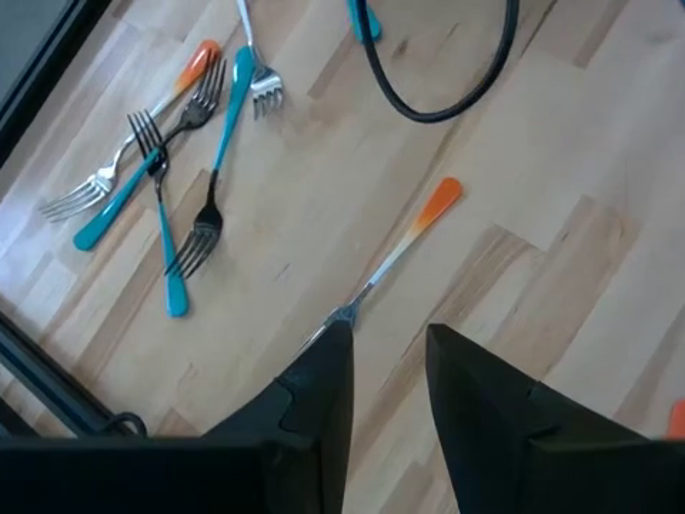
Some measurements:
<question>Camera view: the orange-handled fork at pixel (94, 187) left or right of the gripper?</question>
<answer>left</answer>
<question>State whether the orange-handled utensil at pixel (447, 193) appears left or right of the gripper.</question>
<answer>right</answer>
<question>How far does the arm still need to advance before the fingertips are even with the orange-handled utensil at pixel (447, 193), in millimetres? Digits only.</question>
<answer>235</answer>
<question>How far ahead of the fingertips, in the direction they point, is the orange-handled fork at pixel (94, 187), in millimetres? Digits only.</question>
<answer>305</answer>
